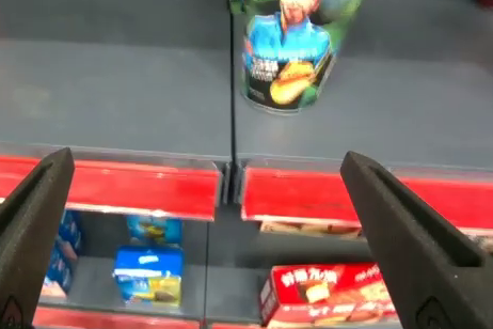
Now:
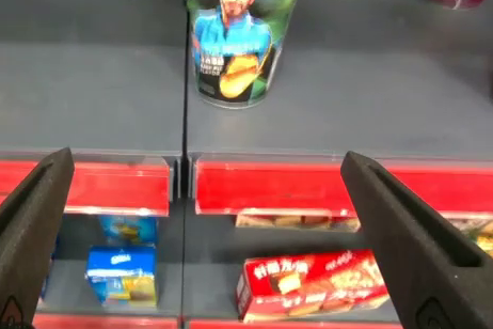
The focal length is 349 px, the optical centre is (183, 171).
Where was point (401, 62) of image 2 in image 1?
[454, 73]
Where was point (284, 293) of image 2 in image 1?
[312, 302]
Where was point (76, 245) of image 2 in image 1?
[102, 242]
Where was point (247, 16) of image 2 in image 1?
[307, 23]
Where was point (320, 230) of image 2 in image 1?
[347, 239]
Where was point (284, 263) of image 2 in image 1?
[312, 272]
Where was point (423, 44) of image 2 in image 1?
[476, 54]
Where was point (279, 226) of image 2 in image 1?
[305, 234]
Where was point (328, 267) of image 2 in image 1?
[357, 278]
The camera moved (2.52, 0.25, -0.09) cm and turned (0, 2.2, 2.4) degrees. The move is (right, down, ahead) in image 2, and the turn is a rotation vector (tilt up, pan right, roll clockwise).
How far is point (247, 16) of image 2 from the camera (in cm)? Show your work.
Same point in image 1: (307, 23)
Lens distortion: small
Without the rotation = (307, 23) rotated by (0, -2.2, -2.4) degrees = (286, 20)
Disparity in x = 286 - 247 = 39 px
Pixels from centre = 286 - 183 = 103 px
Depth = (focal length · move right - pixels from centre · move ahead) / disparity = (349 · 2.52 - 103 · (-0.09)) / 39 = (879.48 - (-9.27)) / 39 = 888.75 / 39 = 22.8 cm
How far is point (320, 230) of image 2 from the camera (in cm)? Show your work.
Same point in image 1: (347, 239)
Lens distortion: small
Without the rotation = (347, 239) rotated by (0, -2.2, -2.4) degrees = (334, 231)
Disparity in x = 334 - 320 = 14 px
Pixels from centre = 334 - 183 = 151 px
Depth = (focal length · move right - pixels from centre · move ahead) / disparity = (349 · 2.52 - 151 · (-0.09)) / 14 = (879.48 - (-13.59)) / 14 = 893.07 / 14 = 63.8 cm
